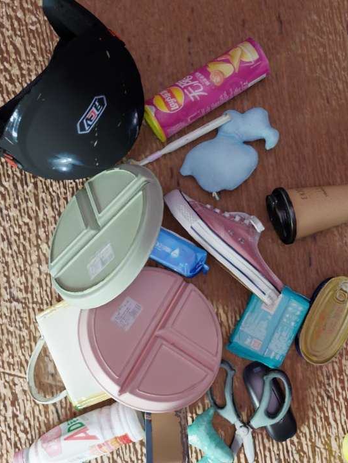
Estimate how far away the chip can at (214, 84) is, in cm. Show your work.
Edge pixels: (149, 125), (263, 52)
Physical size parallel to the image plane ≈ 21.9 cm
Apparent size = √((263 − 149)² + (125 − 52)²) = 135 px
Focal length ≈ 590 px
Distance from the camera = focal length × physical size ÷ apparent size = 590 × 21.9 ÷ 135 = 95.7 cm
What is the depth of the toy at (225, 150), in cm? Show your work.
Edge pixels: (267, 112), (199, 185)
Physical size parallel to the image plane ≈ 16.2 cm
Apparent size = √((267 − 199)² + (185 − 112)²) = 100 px
Distance from the camera = focal length × physical size ÷ apparent size = 590 × 16.2 ÷ 100 = 95.6 cm
